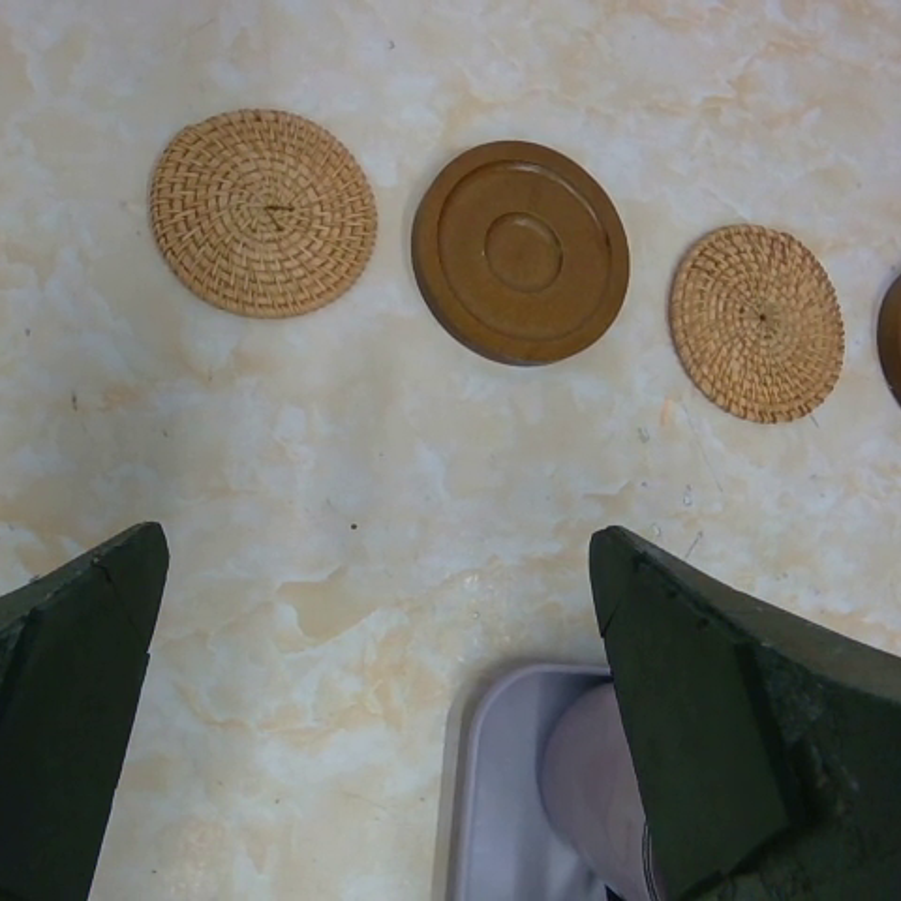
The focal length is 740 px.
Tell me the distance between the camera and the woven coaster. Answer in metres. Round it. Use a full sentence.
The distance between the lens and the woven coaster is 0.32 metres.

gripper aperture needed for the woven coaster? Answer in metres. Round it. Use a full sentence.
The woven coaster measures 0.10 metres across.

